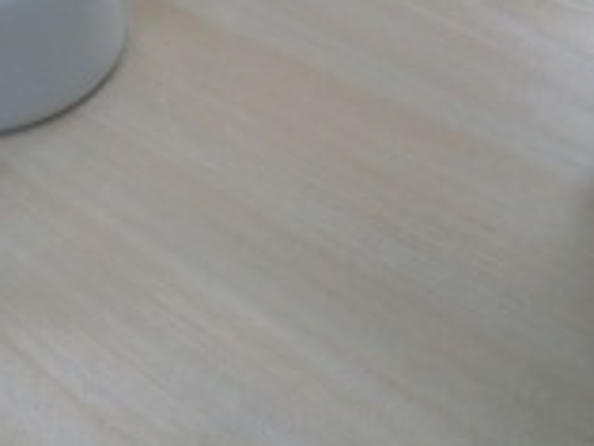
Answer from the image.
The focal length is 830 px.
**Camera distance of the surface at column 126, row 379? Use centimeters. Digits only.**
16.8

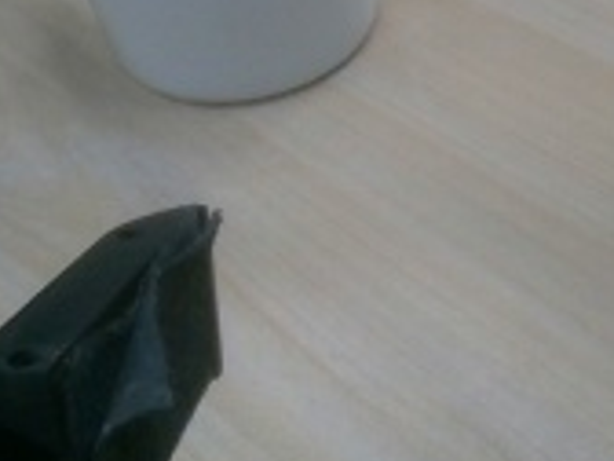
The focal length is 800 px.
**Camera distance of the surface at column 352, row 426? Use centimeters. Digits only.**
15.5

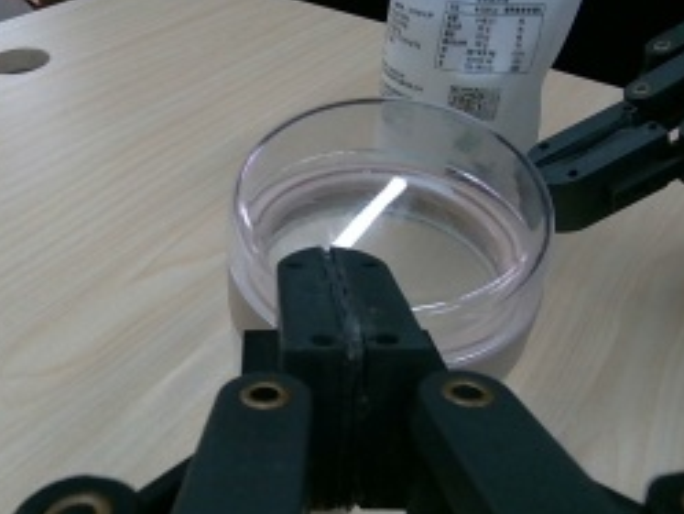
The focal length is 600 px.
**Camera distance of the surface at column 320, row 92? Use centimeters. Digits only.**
42.4

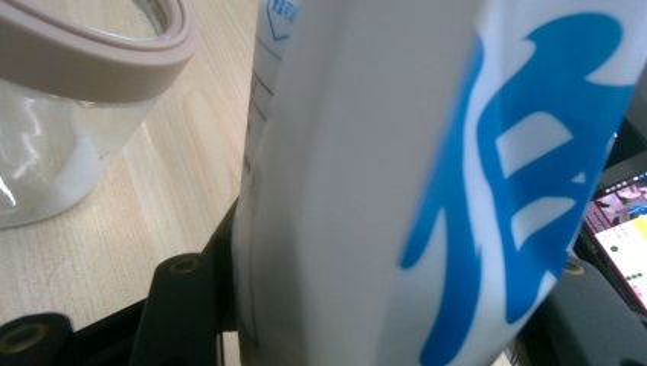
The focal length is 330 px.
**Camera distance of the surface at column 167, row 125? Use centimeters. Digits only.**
20.5

